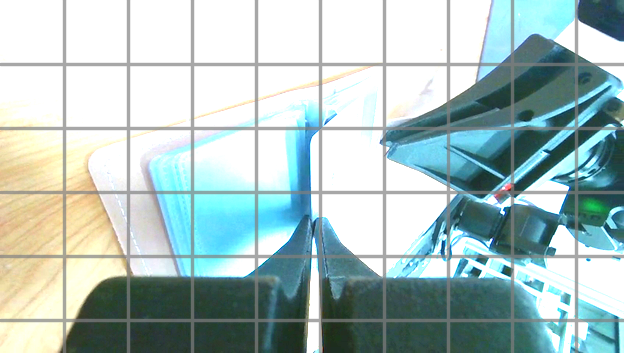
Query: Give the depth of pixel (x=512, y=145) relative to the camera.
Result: 8.0 inches
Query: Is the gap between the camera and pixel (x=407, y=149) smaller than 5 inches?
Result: No
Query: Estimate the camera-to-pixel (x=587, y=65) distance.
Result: 6.9 inches
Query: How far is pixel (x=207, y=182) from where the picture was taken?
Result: 4.2 inches
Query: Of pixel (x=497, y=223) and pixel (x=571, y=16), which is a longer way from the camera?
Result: Pixel (x=497, y=223)
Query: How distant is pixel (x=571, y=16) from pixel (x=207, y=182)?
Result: 13.1 inches
